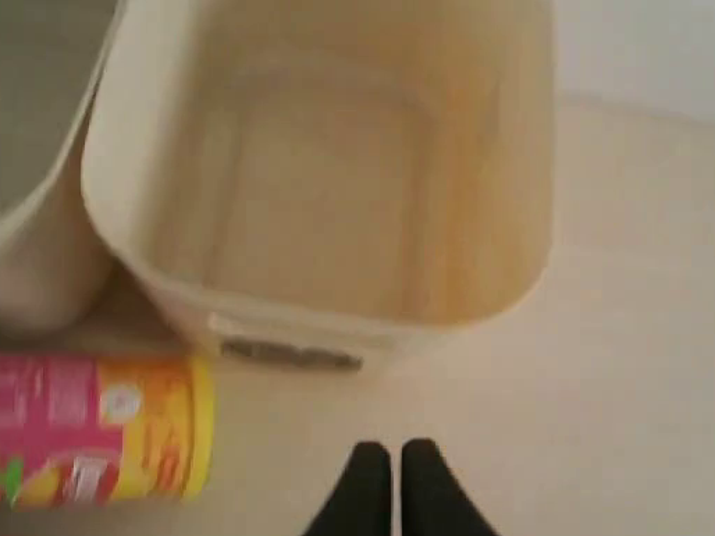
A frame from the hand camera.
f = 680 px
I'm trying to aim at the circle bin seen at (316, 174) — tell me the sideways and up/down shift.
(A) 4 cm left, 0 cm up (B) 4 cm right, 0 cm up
(A) 4 cm left, 0 cm up
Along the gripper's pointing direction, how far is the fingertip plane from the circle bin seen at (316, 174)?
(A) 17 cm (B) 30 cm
(B) 30 cm
